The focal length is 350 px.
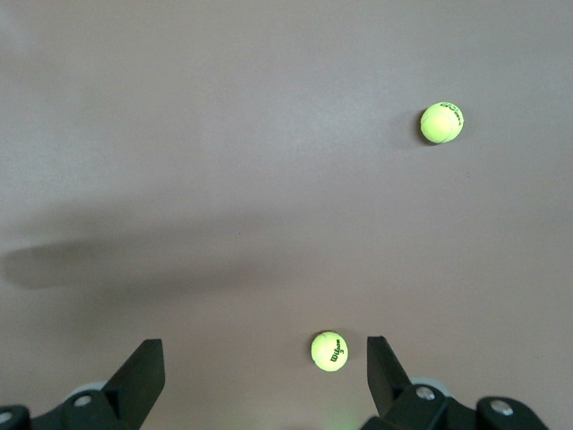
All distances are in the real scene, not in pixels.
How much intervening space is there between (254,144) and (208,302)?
310 millimetres

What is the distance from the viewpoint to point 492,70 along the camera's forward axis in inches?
23.62

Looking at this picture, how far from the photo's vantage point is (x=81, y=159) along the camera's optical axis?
613 millimetres

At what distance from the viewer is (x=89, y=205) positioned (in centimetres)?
62.8

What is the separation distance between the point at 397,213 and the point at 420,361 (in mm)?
307

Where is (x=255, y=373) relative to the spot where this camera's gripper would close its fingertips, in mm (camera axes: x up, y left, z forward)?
(-253, 55, 526)

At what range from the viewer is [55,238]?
0.636 metres

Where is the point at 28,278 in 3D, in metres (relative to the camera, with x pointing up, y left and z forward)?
(-0.117, 0.492, 0.648)

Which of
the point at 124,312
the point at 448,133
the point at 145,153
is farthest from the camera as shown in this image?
the point at 124,312

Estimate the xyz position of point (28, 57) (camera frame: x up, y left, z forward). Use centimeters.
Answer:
(26.9, 44.2, 58.4)

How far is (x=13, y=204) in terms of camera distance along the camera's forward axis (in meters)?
0.624

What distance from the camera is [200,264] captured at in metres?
0.650

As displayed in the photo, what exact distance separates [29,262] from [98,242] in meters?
0.138

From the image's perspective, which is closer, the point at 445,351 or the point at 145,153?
the point at 145,153

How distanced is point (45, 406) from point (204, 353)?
344mm

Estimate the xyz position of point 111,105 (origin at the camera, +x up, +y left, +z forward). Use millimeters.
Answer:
(194, 309, 599)

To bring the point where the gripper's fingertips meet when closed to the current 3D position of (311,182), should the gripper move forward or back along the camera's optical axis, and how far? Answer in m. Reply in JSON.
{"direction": "forward", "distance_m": 0.464}

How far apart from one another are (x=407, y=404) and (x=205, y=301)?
60.2 cm

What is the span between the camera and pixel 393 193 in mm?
634

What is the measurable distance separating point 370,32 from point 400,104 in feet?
0.431

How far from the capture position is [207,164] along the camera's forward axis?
2.031 feet

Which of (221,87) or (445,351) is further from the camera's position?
(445,351)

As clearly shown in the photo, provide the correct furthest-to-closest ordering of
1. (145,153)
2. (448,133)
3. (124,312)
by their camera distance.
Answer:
(124,312)
(145,153)
(448,133)

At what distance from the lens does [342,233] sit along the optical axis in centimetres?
64.5

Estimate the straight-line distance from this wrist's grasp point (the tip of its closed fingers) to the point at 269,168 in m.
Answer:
0.482

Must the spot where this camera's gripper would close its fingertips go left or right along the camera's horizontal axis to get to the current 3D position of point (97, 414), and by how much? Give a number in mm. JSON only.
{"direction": "left", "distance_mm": 44}

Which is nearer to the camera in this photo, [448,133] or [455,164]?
[448,133]
